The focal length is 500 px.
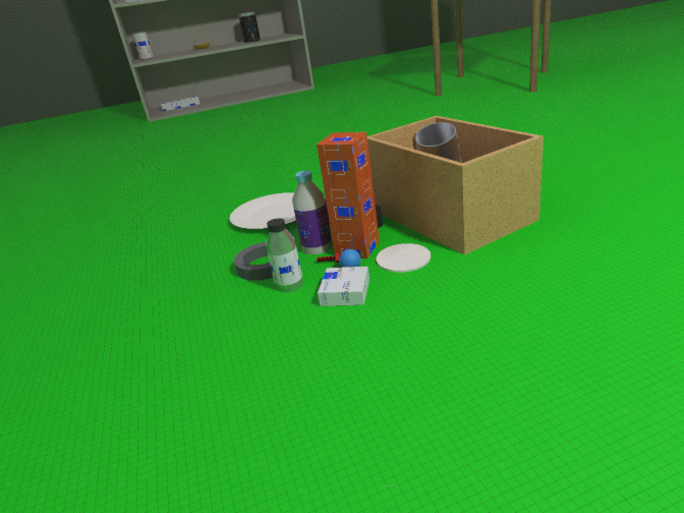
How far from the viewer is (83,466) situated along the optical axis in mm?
606

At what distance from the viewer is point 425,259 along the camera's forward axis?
0.915 metres

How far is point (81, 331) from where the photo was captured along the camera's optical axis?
34.40 inches

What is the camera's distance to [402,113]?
6.315 ft

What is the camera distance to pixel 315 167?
4.887 ft

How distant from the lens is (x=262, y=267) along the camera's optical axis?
93.4cm

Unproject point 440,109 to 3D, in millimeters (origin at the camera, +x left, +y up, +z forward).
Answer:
(-373, 559, 1901)

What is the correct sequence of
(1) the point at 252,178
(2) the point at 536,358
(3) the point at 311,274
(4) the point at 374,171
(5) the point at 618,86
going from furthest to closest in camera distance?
(5) the point at 618,86 → (1) the point at 252,178 → (4) the point at 374,171 → (3) the point at 311,274 → (2) the point at 536,358

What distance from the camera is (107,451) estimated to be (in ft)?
2.042

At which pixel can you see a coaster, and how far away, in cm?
[403,258], 93.0 cm

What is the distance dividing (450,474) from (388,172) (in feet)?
2.149

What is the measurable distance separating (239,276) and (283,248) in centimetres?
15.7

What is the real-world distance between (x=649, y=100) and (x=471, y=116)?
1.870 feet

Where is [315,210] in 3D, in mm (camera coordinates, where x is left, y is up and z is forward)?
(51, 88, 959)

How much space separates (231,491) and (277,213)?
75.3cm

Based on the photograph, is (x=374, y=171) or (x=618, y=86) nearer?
(x=374, y=171)

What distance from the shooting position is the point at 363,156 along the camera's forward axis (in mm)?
901

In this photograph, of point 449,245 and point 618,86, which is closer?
point 449,245

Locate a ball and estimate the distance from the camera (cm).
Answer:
[349, 259], 89.9 cm

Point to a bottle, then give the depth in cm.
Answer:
[283, 257], 85.6 cm
